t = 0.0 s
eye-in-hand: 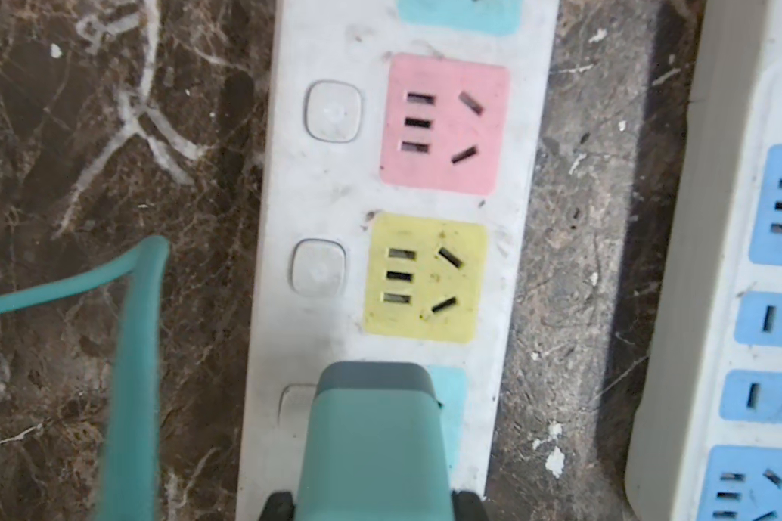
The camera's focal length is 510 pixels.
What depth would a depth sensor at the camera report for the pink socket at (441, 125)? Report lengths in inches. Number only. 5.6
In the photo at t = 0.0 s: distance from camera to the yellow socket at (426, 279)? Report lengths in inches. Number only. 5.9
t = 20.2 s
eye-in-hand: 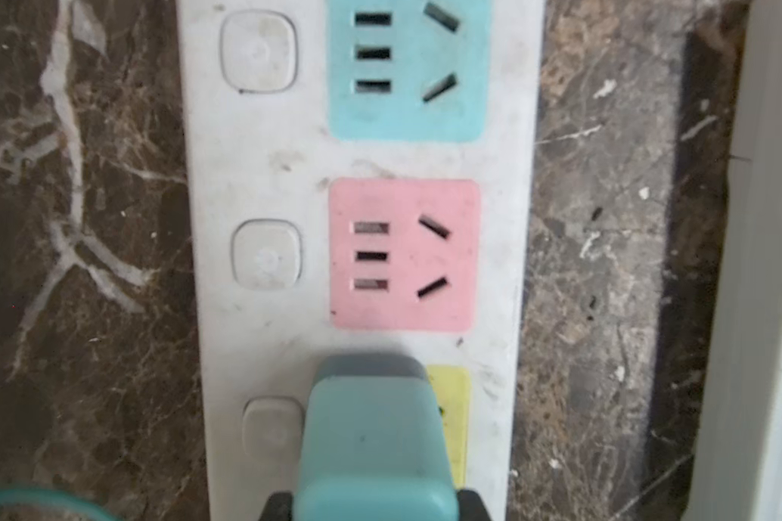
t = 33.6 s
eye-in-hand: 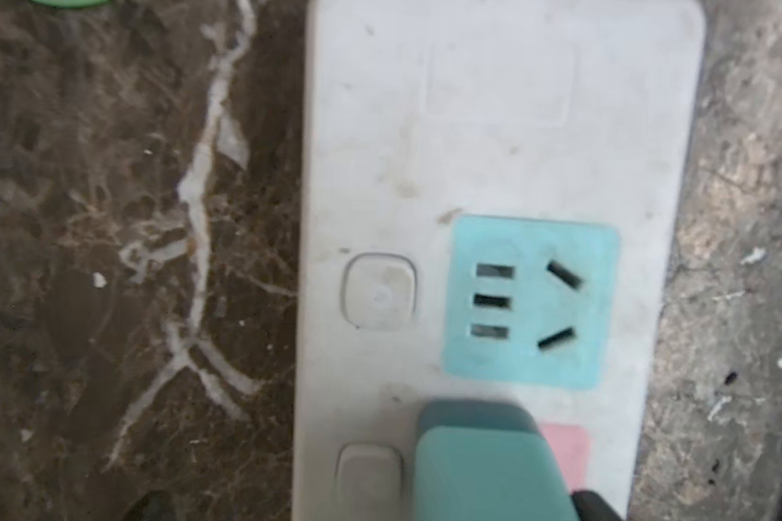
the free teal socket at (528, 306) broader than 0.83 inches Yes.
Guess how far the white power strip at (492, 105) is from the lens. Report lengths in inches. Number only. 4.0
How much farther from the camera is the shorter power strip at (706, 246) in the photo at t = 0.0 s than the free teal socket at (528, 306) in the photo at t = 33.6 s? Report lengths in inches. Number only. 2.1
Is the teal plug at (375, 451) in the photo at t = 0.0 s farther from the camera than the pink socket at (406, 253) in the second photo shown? No.
